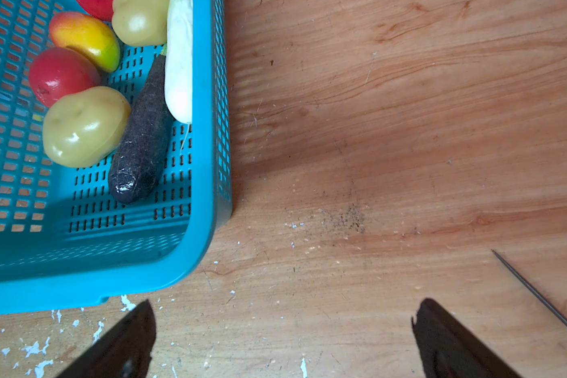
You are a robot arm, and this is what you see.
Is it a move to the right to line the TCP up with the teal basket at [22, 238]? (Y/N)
N
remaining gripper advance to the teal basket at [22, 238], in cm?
Close to 13.7 cm.
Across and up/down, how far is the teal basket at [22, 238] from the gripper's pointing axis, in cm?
The sideways and vertical offset from the gripper's axis to the teal basket at [22, 238] is 24.6 cm left and 9.1 cm down.
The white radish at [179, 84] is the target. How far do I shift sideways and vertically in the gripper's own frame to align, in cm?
The sideways and vertical offset from the gripper's axis to the white radish at [179, 84] is 9.0 cm left and 3.5 cm up.
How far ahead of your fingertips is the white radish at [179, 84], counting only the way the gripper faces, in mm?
I'd say 176 mm.
